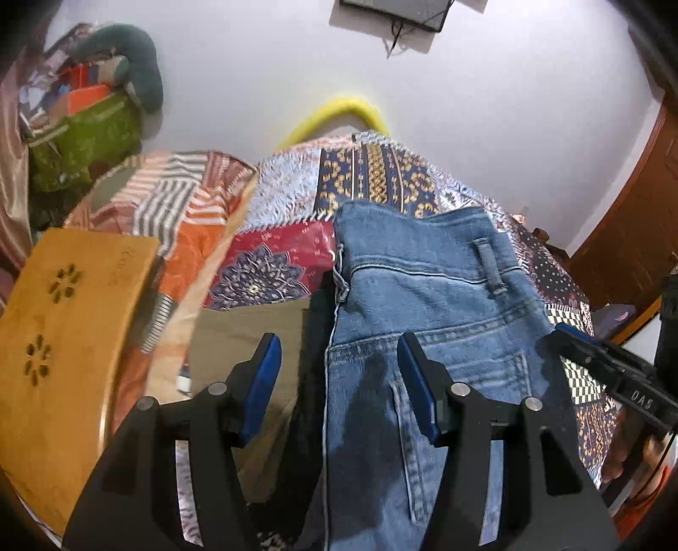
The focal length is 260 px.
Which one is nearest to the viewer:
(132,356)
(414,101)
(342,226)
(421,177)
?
(342,226)

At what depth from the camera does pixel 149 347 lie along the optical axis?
0.960 feet

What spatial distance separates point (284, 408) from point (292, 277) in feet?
0.484

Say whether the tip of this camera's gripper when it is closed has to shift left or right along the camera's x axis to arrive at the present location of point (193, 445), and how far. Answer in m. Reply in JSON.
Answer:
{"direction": "left", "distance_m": 0.043}

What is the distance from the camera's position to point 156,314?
13.30 inches

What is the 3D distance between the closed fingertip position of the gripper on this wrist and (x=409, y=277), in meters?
0.071

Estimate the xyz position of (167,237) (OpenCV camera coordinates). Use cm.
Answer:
(-32.4, -7.1, 40.6)

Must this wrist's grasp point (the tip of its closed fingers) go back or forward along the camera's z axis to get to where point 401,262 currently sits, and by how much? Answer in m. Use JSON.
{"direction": "forward", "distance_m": 0.049}

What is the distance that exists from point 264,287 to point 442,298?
0.599 feet

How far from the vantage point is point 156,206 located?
417 millimetres

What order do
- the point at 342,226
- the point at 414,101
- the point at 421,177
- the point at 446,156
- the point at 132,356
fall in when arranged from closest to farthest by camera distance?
the point at 342,226 < the point at 132,356 < the point at 421,177 < the point at 414,101 < the point at 446,156

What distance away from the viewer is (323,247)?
310mm

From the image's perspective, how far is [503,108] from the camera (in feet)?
2.875

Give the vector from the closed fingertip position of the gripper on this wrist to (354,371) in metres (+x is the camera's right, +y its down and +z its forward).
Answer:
(0.008, 0.020, 0.010)

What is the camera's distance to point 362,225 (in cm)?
20.2

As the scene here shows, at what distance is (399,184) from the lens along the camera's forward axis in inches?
14.44

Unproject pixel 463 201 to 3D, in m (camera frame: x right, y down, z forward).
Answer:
(0.227, -0.136, 0.431)

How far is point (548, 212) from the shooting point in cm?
136.5

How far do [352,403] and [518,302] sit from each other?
0.141 metres

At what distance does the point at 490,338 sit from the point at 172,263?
1.569 feet

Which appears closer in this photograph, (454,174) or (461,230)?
(461,230)

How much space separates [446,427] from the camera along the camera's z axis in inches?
2.51

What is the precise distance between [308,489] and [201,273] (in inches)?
11.65

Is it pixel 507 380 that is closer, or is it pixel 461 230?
pixel 507 380

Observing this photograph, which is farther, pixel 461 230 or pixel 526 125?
pixel 526 125

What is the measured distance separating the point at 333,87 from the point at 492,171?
0.926 m

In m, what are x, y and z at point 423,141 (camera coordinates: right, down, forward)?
(0.386, -0.619, 1.053)
